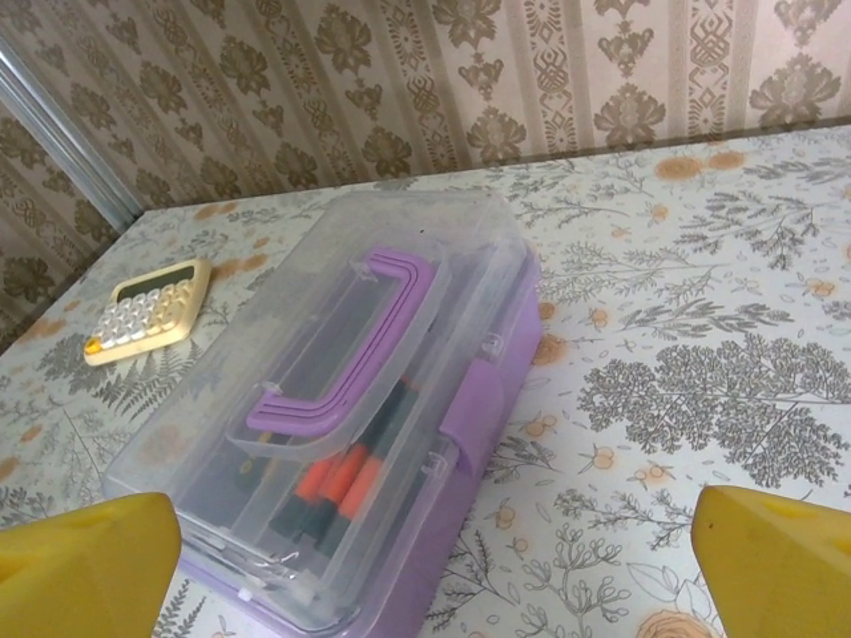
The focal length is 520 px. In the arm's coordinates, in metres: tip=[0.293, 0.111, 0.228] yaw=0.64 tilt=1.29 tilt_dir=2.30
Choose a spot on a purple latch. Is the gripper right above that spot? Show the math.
Purple latch: pixel (486, 394)
Going straight down, the gripper lands: below the image
Offset right in the image ≈ -0.011 m
Offset up in the image ≈ 0.138 m
Image right, in the arm's axes = (cos(yaw), sin(yaw)) = (cos(0.64), sin(0.64)) = (0.802, 0.597)
Image up, in the arm's axes = (-sin(yaw), cos(yaw)) = (-0.597, 0.802)
Move = offset right × image right + offset up × image up = -0.011 × (0.802, 0.597) + 0.138 × (-0.597, 0.802) = (-0.091, 0.104) m
Goal = tip + move = (0.293, 0.111) + (-0.091, 0.104) = (0.202, 0.215) m
Length of the move = √((-0.091)² + 0.104²) = 0.138 m
Lined up (within 0.02 m)? 0.138 ≥ 0.02, so no
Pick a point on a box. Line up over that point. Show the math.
Box: pixel (339, 386)
Going straight down, the gripper lands: below the image
Offset right in the image ≈ -0.073 m
Offset up in the image ≈ 0.120 m
Image right, in the arm's axes = (cos(yaw), sin(yaw)) = (cos(0.64), sin(0.64)) = (0.802, 0.597)
Image up, in the arm's axes = (-sin(yaw), cos(yaw)) = (-0.597, 0.802)
Move = offset right × image right + offset up × image up = -0.073 × (0.802, 0.597) + 0.120 × (-0.597, 0.802) = (-0.130, 0.053) m
Goal = tip + move = (0.293, 0.111) + (-0.130, 0.053) = (0.163, 0.164) m
Length of the move = √((-0.130)² + 0.053²) = 0.140 m
Lined up before moving (within 0.02 m)? 0.140 ≥ 0.02, so no
